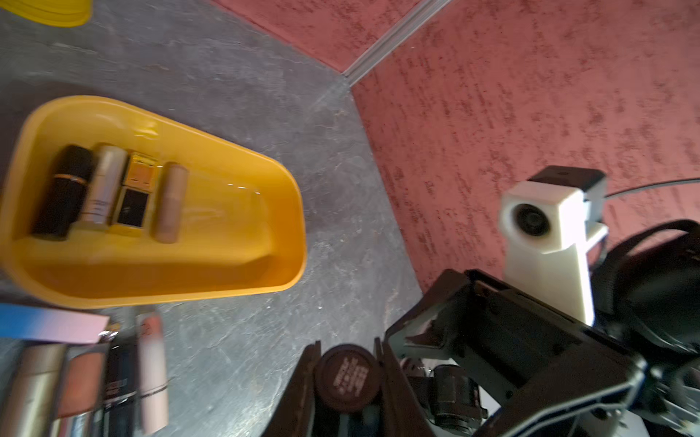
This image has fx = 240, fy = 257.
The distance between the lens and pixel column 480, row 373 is 178 mm.
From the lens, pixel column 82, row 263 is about 213 mm away.
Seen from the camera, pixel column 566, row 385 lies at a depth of 114 mm.
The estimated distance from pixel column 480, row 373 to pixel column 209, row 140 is 326 mm.
